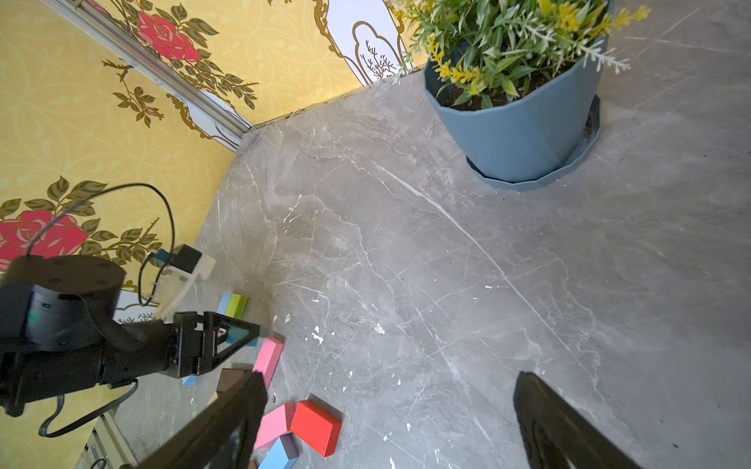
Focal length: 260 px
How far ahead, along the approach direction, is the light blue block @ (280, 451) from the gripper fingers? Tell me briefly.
10.6cm more.
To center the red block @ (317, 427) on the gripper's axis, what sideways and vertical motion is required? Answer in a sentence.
The gripper should go 7.5cm left and 22.0cm down.
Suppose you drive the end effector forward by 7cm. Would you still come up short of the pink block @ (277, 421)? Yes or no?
yes
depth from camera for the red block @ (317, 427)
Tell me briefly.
Estimated at 29.3cm.
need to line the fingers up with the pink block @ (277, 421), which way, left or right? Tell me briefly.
Left!
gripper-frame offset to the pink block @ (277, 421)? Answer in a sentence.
Shift 13.2cm left, 24.7cm down and 13.2cm forward.
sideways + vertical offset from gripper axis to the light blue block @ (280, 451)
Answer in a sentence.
Move 12.2cm left and 25.9cm down.
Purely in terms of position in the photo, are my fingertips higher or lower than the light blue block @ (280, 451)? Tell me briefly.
The fingertips are higher in the photo.
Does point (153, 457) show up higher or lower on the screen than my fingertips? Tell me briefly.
In the 2D image, point (153, 457) appears lower than the fingertips.
